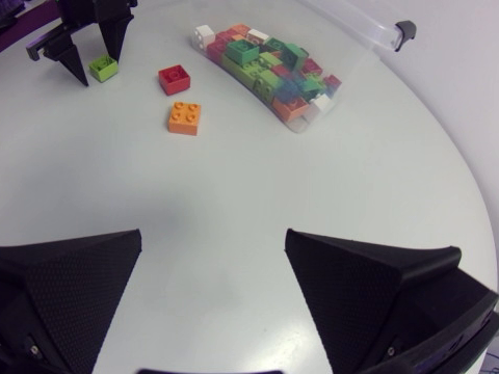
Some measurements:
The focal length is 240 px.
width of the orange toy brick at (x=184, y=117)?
~3.1 centimetres.

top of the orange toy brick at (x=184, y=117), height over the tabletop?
~2.3 centimetres.

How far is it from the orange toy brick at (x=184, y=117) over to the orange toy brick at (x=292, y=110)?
~12.6 centimetres.

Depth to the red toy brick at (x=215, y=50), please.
~30.6 centimetres.

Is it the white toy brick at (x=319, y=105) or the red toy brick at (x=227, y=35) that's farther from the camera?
The red toy brick.

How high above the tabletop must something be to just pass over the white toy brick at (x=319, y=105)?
~7.6 centimetres.

